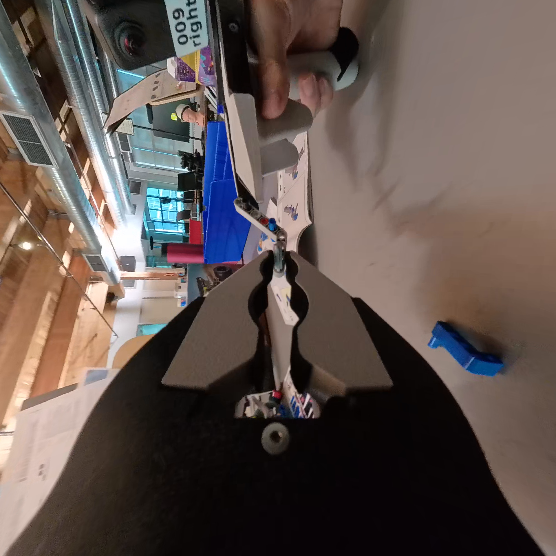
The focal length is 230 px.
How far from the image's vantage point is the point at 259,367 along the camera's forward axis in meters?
0.075

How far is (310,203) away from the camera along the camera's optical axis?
28.3 cm

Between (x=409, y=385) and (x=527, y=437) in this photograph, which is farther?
(x=527, y=437)

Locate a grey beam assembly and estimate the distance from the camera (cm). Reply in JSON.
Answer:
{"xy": [261, 221], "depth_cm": 16.1}

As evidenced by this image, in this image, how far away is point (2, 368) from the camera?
3266 mm

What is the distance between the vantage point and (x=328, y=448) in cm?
4.8

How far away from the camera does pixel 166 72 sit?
103.8cm

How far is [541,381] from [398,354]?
0.257 ft

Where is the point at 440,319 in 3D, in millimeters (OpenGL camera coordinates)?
(95, -24, -137)

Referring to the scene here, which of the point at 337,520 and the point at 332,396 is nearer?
the point at 337,520

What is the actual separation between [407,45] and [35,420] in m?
0.820

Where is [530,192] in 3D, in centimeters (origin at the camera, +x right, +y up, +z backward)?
(10.9, 3.7, -10.1)

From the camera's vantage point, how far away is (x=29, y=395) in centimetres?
410.6

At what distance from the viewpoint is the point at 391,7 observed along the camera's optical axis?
17.0 centimetres

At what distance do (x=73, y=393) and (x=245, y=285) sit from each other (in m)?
0.609

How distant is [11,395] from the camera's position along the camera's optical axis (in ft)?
10.448

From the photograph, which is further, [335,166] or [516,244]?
[335,166]

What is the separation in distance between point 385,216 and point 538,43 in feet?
0.321
